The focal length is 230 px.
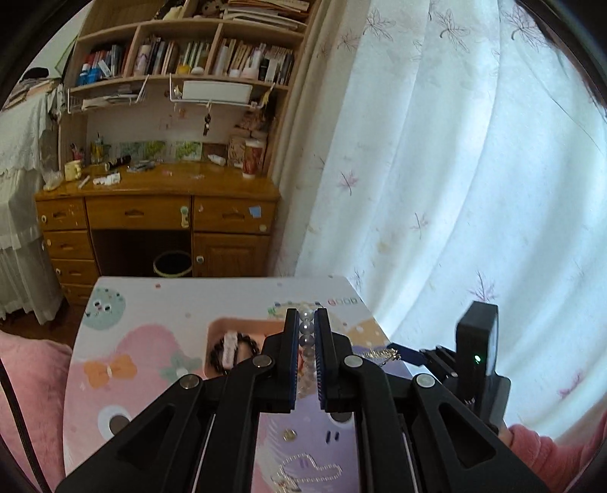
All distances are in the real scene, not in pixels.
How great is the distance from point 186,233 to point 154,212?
16.6cm

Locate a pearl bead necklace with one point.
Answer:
[307, 333]

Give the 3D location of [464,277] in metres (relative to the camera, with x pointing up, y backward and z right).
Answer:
(-0.032, -0.306, 0.259)

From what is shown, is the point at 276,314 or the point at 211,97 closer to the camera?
the point at 276,314

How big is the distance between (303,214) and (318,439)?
598 mm

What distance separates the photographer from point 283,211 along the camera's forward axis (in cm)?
92.7

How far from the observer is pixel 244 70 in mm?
771

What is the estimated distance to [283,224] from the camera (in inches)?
36.44

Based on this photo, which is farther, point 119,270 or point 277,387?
point 119,270

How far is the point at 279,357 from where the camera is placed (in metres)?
0.082

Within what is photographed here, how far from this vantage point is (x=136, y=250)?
3.652ft

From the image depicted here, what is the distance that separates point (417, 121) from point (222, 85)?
32.10 inches

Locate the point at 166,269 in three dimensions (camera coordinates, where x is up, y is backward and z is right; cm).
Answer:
(-6.3, -111.8, -73.5)

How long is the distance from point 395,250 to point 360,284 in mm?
161

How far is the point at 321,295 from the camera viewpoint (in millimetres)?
573

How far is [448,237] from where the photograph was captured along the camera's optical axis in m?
0.332

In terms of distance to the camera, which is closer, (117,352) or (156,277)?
(117,352)

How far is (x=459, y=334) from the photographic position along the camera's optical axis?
0.135m
